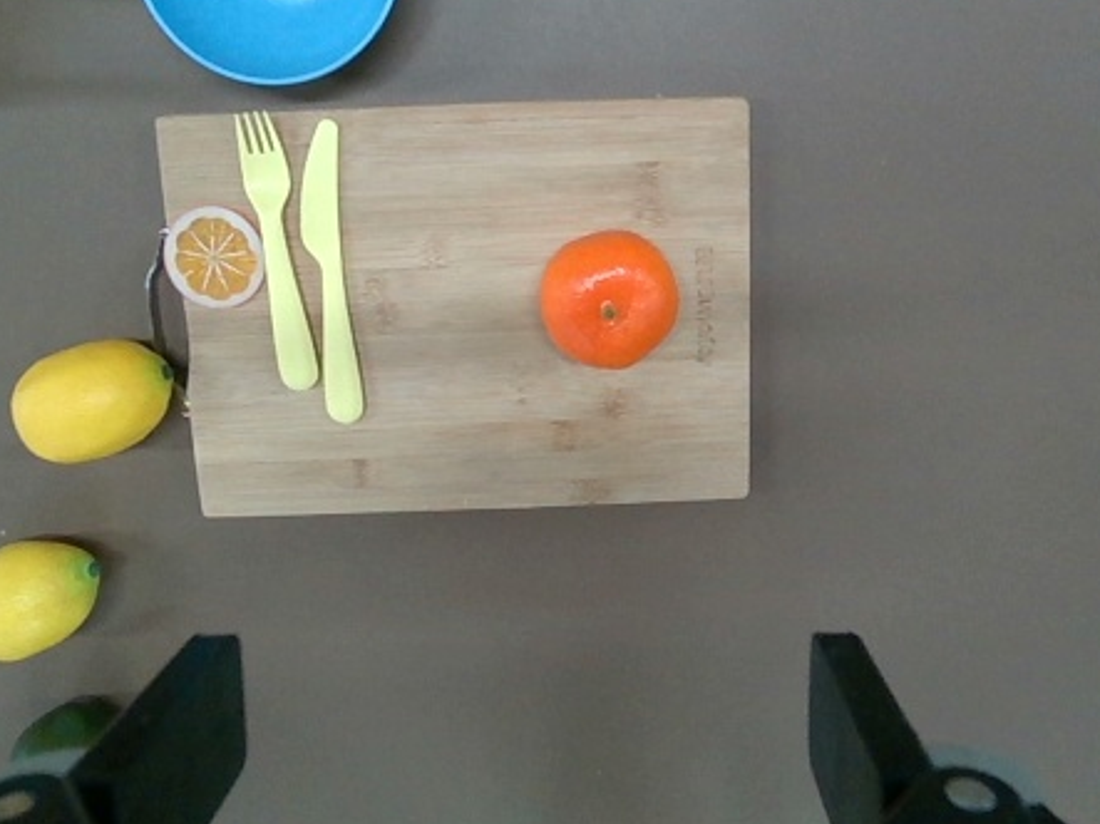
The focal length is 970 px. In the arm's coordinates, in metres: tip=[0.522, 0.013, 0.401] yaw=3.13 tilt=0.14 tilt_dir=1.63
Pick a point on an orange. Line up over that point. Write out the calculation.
Orange: pixel (612, 294)
Spot straight below the gripper: (562, 254)
Error right in the picture ~ 0.025 m
Error up in the picture ~ -0.015 m
Picture right, in the arm's axes = (cos(yaw), sin(yaw)) = (cos(3.13), sin(3.13)) = (-1.000, 0.012)
Picture up, in the arm's axes = (-sin(yaw), cos(yaw)) = (-0.012, -1.000)
Move = error right * picture right + error up * picture up = 0.025 * (-1.000, 0.012) + (-0.015) * (-0.012, -1.000) = (-0.025, 0.015) m
Goal = tip + move = (0.522, 0.013) + (-0.025, 0.015) = (0.497, 0.028) m
Length of the move = sqrt((-0.025)**2 + 0.015**2) = 0.029 m
Lined up to begin with (within 0.02 m)? 0.029 >= 0.02, so no
